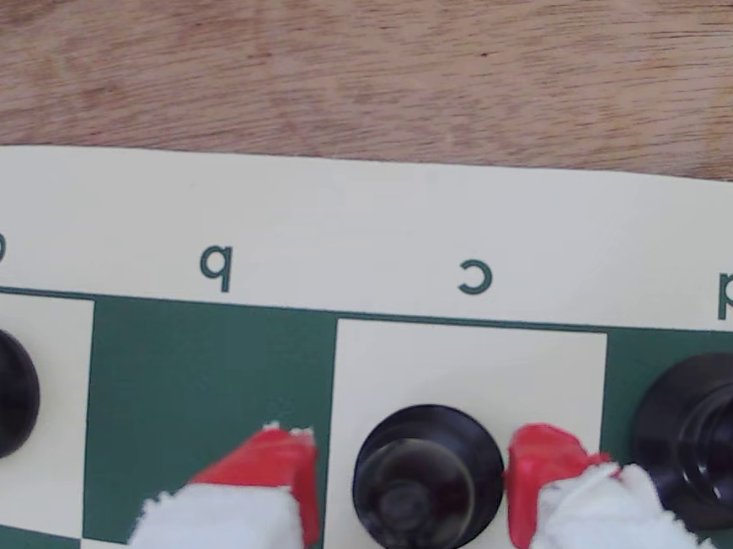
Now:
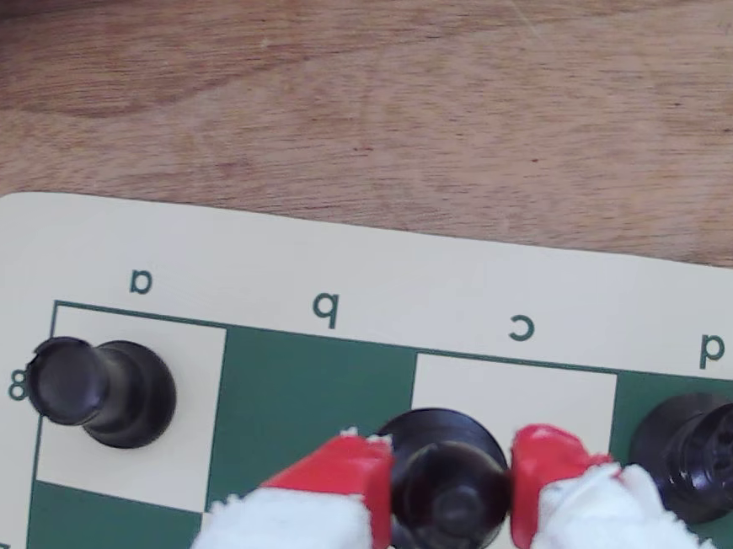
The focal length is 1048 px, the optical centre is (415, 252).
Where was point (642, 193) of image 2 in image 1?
[629, 90]
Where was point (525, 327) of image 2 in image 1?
[480, 276]
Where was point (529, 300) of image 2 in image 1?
[483, 238]
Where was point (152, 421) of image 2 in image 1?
[8, 425]
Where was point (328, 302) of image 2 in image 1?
[219, 258]
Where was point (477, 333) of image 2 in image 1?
[415, 287]
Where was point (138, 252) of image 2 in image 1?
out of view
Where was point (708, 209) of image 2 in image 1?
[717, 107]
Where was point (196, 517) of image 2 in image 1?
[77, 540]
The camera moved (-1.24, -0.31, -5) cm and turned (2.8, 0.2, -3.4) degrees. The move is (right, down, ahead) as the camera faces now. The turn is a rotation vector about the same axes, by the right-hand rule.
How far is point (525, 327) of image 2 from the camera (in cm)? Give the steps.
Same point in image 1: (480, 276)
Lens distortion: small
Without the rotation = (480, 276) rotated by (-2.8, -0.2, 3.4) degrees = (473, 331)
Parallax in x = 473 − 525 = -52 px
Pixels from centre = 473 − 415 = 58 px
Depth = (focal length × move right − pixels from centre × move ahead) / parallax = (1048 × (-1.24) − 58 × (-5)) / (-52) = (-1299.52 − (-290)) / (-52) = -1009.52 / (-52) = 19.4 cm
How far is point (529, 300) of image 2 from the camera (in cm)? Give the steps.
Same point in image 1: (483, 238)
Lens distortion: small
Without the rotation = (483, 238) rotated by (-2.8, -0.2, 3.4) degrees = (479, 293)
Parallax in x = 479 − 529 = -50 px
Pixels from centre = 479 − 415 = 64 px
Depth = (focal length × move right − pixels from centre × move ahead) / parallax = (1048 × (-1.24) − 64 × (-5)) / (-50) = (-1299.52 − (-320)) / (-50) = -979.52 / (-50) = 19.6 cm
